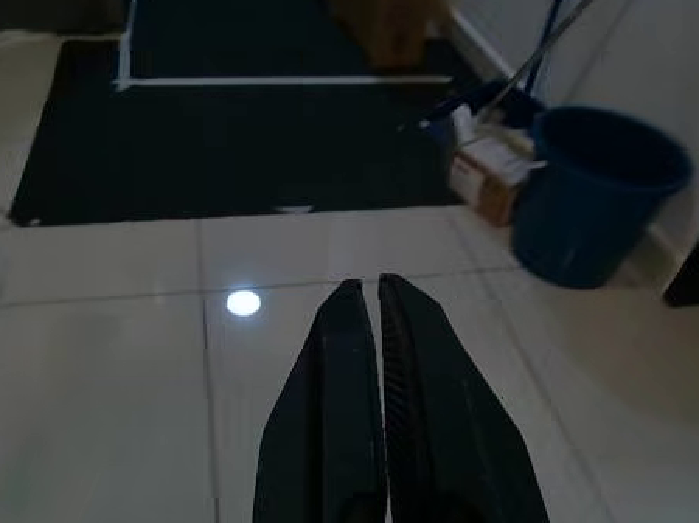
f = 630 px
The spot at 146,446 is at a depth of 92.7 centimeters.
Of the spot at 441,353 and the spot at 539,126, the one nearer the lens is the spot at 441,353.
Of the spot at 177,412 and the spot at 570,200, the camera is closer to the spot at 177,412.
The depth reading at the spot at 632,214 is 108.4 centimeters.
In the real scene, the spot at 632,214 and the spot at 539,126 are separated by 23.8 centimeters, point to point.
